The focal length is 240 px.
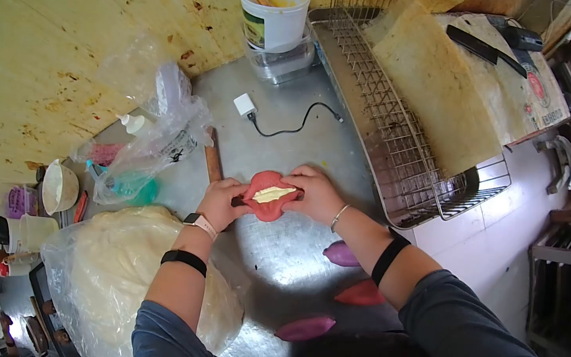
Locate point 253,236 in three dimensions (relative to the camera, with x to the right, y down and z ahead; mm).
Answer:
(-66, 121, 490)

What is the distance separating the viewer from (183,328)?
259 mm

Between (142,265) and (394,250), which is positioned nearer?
(394,250)

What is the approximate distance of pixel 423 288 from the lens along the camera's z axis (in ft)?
0.860

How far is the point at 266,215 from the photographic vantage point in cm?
47.5

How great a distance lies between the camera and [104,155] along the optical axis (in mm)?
553

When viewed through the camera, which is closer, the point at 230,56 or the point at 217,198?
the point at 217,198

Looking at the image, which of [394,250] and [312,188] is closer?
[394,250]

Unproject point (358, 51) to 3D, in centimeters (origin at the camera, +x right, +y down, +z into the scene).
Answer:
(17.7, -30.5, 50.2)

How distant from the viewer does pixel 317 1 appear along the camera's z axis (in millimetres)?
442

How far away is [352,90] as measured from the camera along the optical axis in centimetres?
48.1

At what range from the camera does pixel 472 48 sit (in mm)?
460

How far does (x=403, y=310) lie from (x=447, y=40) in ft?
1.719

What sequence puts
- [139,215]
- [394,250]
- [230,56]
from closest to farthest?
[394,250] < [139,215] < [230,56]

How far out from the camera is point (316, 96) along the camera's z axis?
1.729 ft

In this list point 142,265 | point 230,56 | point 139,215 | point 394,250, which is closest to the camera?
point 394,250

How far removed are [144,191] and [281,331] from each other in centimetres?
44.7

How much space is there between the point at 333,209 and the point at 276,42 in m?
0.319

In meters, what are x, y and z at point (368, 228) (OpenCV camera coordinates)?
(0.135, 0.079, 0.367)

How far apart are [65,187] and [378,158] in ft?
2.807

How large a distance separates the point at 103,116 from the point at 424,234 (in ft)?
5.547

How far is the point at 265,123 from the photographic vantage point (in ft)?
1.745

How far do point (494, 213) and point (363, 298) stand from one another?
1409 millimetres
